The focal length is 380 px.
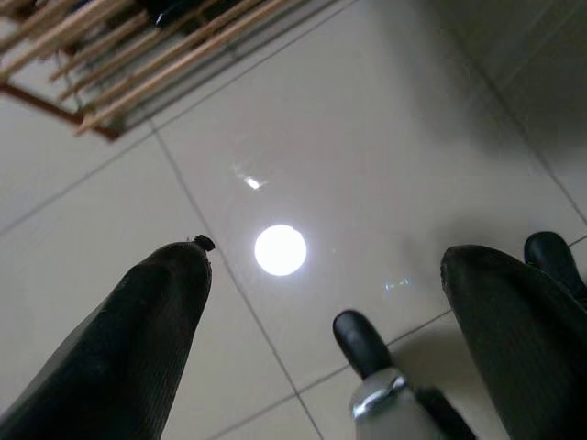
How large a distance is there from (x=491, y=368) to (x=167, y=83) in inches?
30.92

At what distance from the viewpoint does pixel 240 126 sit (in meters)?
0.721

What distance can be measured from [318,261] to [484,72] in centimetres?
48.4

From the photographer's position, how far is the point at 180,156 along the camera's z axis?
2.420ft

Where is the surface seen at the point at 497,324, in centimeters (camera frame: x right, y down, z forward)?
(4.0, 2.1, 7.5)

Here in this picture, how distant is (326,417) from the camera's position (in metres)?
0.652

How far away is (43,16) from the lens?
1.538 ft

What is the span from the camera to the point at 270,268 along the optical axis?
0.689 meters

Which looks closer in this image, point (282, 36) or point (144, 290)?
point (144, 290)

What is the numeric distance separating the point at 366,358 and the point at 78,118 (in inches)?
25.38

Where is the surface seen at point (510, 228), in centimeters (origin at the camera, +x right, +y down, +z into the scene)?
(36.8, 1.6, 64.1)

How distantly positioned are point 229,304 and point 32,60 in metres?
0.483

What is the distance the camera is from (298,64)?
0.712m

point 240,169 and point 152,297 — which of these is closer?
point 152,297

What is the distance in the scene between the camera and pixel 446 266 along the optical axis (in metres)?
0.098

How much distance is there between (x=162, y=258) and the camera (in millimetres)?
82

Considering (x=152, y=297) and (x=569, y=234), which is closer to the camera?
(x=152, y=297)

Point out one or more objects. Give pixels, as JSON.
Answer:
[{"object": "tiled floor", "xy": [366, 137]}]
